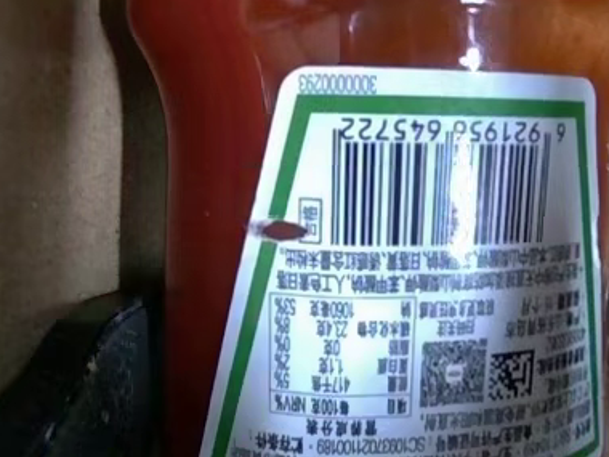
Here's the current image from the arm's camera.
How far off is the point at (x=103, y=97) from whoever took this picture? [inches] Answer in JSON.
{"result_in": 3}

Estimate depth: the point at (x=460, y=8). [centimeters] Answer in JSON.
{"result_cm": 7}

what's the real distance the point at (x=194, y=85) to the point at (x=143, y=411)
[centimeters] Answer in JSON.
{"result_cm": 4}

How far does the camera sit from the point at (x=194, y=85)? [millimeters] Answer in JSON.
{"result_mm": 71}

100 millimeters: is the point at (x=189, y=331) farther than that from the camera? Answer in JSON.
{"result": false}

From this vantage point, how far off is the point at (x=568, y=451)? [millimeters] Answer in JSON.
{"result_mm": 77}

